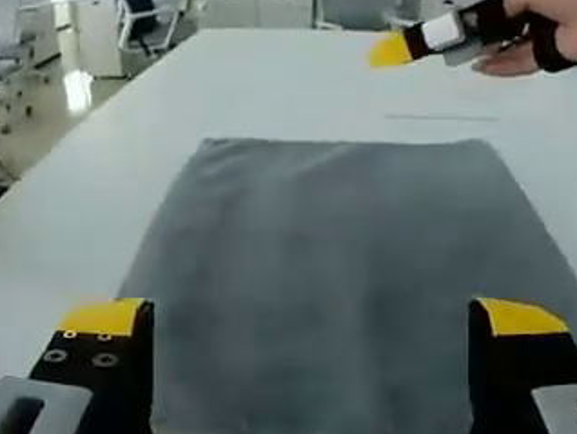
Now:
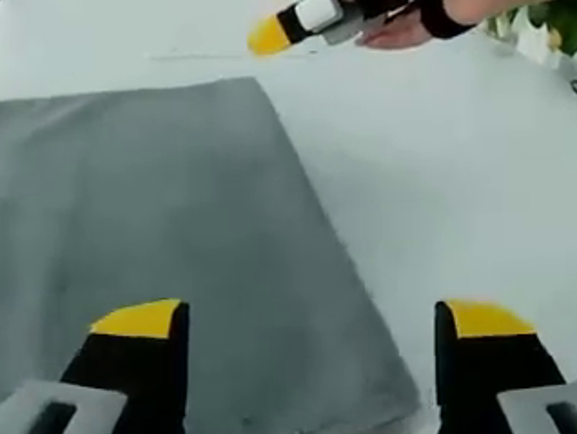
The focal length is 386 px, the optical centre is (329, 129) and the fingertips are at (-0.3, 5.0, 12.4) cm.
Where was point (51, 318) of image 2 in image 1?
[367, 332]
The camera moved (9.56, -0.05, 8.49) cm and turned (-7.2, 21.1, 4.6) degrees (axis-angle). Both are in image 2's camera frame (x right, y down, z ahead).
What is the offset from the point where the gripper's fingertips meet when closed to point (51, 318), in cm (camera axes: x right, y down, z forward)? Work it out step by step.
Same point in image 1: (367, 332)
Lens distortion: too large to triangulate
Depth by eye ≈ 15.1 cm
Right of the camera ≈ -15.2 cm
Down from the camera ≈ 10.4 cm
From the fingertips = (right, down, depth) - fingertips = (-15.2, 10.4, 15.1) - (-0.3, 5.0, 12.4) = (-14.9, 5.4, 2.7) cm
Between the fingers? no
